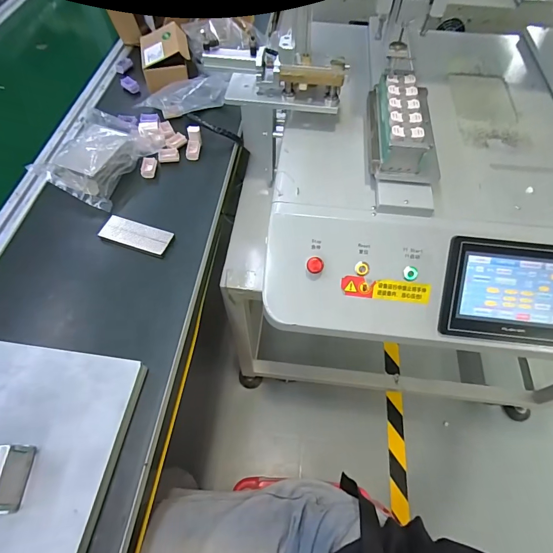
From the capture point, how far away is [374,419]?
3.697 ft

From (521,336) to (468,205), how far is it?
8.14 inches

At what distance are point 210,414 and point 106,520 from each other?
74.0 cm

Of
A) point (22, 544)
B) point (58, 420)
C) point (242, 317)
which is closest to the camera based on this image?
point (22, 544)

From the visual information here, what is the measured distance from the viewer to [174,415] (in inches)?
19.62

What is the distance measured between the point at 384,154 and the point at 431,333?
0.270 m

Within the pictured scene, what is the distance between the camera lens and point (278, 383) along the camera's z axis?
1.176 m

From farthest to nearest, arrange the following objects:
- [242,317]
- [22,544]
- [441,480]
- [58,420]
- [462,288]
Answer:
[441,480], [242,317], [462,288], [58,420], [22,544]

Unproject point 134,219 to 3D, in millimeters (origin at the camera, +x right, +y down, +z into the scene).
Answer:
(-229, -91, 571)

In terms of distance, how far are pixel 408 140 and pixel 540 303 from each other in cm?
29.9

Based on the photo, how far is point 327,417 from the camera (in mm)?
1129

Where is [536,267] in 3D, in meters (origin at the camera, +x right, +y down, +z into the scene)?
(0.371, -0.013, 0.506)

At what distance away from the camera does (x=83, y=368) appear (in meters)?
0.423

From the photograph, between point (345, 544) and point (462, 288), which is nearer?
point (345, 544)

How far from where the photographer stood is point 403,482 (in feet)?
3.386

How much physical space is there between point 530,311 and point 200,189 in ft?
1.795

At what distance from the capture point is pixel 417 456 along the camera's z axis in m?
1.063

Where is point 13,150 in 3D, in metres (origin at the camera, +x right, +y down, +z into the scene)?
(-0.806, -0.385, 1.087)

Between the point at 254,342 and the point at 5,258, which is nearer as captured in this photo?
the point at 5,258

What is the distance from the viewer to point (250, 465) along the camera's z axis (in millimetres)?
1059

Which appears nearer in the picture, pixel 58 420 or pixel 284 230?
pixel 58 420

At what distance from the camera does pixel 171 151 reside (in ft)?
2.133

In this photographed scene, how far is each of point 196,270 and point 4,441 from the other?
291 mm
